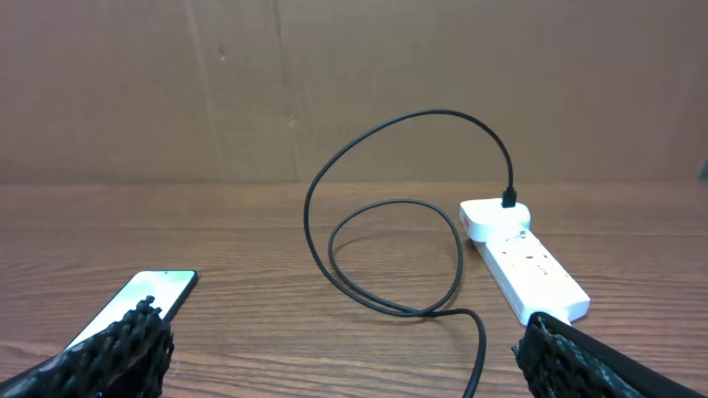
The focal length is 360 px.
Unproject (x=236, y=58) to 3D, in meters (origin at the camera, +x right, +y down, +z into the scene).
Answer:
(-0.183, -0.222, 0.571)

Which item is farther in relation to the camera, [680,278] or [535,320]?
[680,278]

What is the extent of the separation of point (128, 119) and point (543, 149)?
2.346 feet

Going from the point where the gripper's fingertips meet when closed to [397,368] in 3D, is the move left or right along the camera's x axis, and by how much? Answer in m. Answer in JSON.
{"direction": "right", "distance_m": 0.038}

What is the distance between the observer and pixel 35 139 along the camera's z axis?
2.245ft

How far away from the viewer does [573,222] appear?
471 mm

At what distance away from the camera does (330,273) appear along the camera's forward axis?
38.7cm

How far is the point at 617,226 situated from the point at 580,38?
26.6 cm

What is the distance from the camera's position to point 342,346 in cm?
31.4

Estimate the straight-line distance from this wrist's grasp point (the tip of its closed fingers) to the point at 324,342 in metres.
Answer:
0.244

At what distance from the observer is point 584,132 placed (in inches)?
21.81

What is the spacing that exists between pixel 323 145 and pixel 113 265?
13.76 inches

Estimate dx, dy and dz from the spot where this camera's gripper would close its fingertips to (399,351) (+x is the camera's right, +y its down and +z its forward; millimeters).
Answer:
(42, 97, 211)

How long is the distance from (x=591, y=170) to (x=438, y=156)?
24.6 centimetres

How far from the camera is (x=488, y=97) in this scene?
55.1 centimetres

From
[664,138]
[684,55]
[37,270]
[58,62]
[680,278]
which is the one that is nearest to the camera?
[680,278]

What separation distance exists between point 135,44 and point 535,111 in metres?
0.648

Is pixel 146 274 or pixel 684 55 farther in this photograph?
pixel 684 55

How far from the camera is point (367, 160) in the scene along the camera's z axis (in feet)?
2.027

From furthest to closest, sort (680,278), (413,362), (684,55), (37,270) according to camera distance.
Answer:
(684,55), (37,270), (680,278), (413,362)

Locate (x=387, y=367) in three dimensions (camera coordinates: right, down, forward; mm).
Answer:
(30, 139, 292)

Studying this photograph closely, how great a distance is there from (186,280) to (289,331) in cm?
14.3

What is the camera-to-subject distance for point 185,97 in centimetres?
61.0

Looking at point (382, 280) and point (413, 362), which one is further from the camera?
point (382, 280)

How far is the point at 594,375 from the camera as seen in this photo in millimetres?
68

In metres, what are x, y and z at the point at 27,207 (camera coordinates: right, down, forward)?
(-0.560, 0.018, 0.615)

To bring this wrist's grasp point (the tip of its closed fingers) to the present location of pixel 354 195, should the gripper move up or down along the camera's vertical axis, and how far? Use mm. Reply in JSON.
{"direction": "up", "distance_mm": 38}
